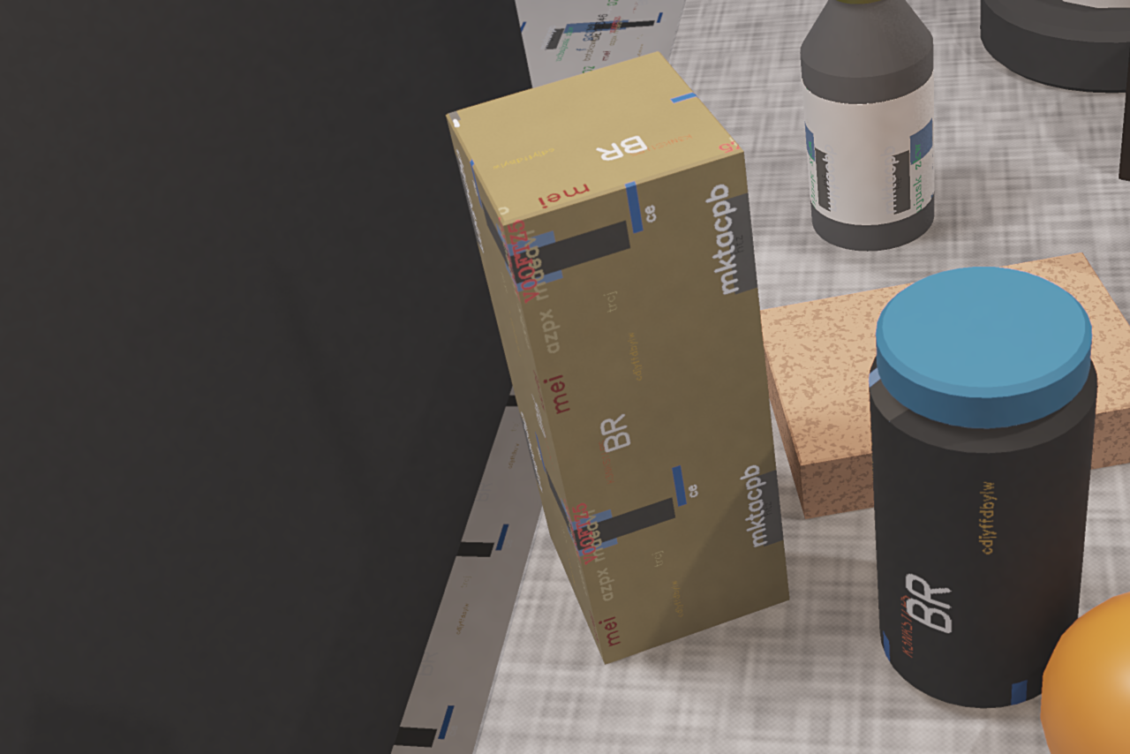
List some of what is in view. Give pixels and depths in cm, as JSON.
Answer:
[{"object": "box", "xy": [632, 344], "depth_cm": 43.4}]

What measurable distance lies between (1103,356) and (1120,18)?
267mm

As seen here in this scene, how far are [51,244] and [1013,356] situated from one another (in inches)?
22.60

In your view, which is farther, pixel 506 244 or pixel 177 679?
pixel 177 679

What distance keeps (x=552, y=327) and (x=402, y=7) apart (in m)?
0.965

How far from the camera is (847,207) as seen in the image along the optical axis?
0.668 metres

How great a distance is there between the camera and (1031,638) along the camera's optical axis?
1.472ft

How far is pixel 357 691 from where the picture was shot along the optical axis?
3.973 feet

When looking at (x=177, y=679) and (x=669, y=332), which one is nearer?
(x=669, y=332)

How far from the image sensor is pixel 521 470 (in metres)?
1.544

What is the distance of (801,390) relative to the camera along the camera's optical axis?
0.566 metres

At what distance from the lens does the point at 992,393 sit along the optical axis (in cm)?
38.8

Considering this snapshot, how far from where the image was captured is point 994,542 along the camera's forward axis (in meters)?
0.420

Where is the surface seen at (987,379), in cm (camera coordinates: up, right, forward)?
(-0.1, 11.4, 39.1)

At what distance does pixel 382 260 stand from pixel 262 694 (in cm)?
40.7

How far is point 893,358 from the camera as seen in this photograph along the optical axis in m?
0.405

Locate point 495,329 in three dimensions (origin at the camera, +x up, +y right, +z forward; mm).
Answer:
(52, -76, 1594)

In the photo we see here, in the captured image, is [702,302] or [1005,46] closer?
[702,302]
